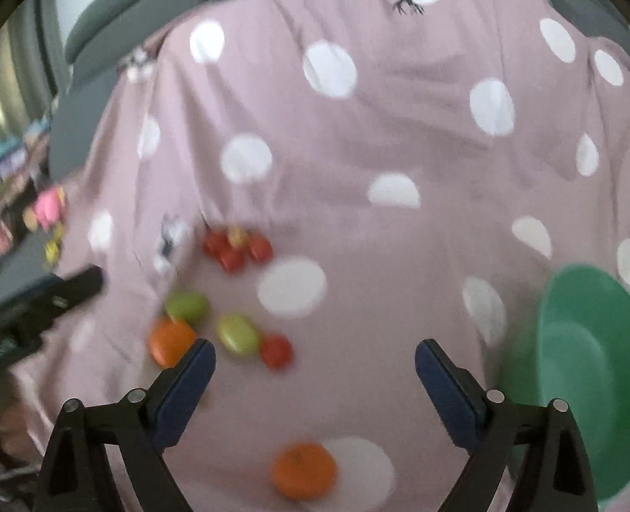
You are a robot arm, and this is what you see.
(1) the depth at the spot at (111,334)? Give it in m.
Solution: 0.236 meters
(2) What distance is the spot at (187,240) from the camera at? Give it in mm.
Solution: 282 millimeters
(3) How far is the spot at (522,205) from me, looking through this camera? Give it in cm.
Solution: 28.0 centimeters
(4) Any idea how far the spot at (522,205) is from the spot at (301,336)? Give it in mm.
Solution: 338 millimeters
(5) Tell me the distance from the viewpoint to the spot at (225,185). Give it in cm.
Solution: 31.5 centimeters
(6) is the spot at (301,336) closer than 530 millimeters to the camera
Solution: yes
